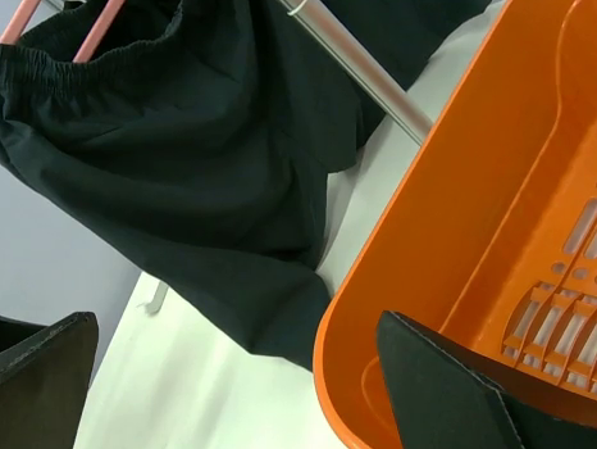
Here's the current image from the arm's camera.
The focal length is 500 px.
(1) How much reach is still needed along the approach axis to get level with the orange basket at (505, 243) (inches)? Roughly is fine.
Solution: 7 in
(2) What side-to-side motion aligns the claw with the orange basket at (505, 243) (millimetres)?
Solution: right 214 mm
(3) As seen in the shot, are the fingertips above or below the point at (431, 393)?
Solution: above
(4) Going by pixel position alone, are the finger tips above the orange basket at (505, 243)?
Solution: no
